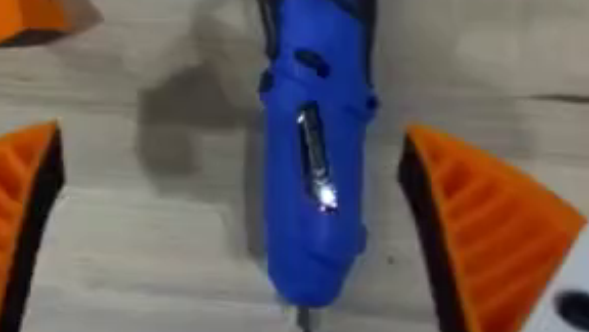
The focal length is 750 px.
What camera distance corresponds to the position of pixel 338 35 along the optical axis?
1.113 ft

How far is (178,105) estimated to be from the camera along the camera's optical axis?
378 millimetres

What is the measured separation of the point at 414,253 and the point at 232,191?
9.9 centimetres

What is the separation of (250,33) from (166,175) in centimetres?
8.4

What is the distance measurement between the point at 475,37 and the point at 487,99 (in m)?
0.032

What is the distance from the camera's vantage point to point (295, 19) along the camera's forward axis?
339 millimetres

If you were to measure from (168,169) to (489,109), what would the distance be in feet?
0.545

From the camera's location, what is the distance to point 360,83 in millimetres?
348

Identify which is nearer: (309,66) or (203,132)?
(309,66)

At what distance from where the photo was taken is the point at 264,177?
0.359 meters

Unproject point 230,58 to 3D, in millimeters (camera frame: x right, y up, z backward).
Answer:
(-33, 55, -375)

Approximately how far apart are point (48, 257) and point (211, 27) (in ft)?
0.483

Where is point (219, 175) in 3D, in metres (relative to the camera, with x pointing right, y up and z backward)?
(-0.039, -0.005, -0.386)

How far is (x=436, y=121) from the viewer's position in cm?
39.0

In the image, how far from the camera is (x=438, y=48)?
383 mm

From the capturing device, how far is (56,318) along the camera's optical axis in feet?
1.288

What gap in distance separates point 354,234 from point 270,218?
3.9 cm

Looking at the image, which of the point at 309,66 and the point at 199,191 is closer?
the point at 309,66

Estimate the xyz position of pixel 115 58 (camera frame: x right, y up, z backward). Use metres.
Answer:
(-0.091, 0.054, -0.370)

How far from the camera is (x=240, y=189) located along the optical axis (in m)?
0.388
